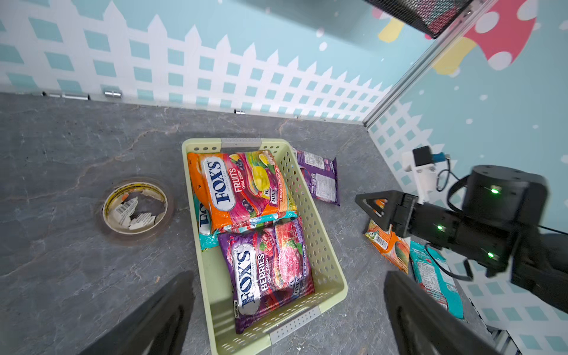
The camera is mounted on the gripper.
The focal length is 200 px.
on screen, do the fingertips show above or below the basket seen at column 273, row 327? above
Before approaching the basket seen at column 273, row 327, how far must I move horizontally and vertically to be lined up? left 1.8 centimeters and down 19.8 centimeters
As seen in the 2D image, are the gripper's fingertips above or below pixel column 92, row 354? above
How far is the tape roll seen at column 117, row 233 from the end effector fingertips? 30.7 centimeters
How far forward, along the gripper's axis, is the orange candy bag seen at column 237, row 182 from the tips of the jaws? 22.7 centimeters
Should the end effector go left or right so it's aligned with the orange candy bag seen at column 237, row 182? left
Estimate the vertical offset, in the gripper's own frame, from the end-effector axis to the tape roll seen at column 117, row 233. down 11.3 centimeters
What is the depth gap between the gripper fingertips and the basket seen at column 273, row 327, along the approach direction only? 8.3 centimeters
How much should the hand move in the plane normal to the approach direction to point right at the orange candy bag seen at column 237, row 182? left 8.2 centimeters and down 7.8 centimeters
